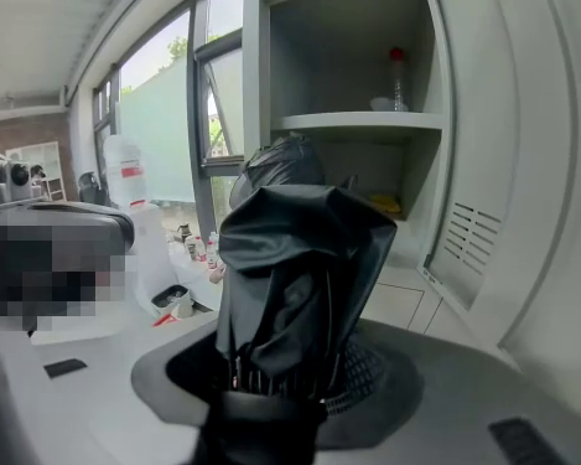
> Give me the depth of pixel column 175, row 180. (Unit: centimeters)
146.2 cm
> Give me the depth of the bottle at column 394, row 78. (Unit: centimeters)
36.2 cm
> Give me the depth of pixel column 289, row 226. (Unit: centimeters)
7.2 cm
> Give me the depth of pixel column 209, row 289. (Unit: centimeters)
119.2 cm
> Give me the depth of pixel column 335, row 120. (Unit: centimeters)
25.1 cm
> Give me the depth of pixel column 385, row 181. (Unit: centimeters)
55.5 cm
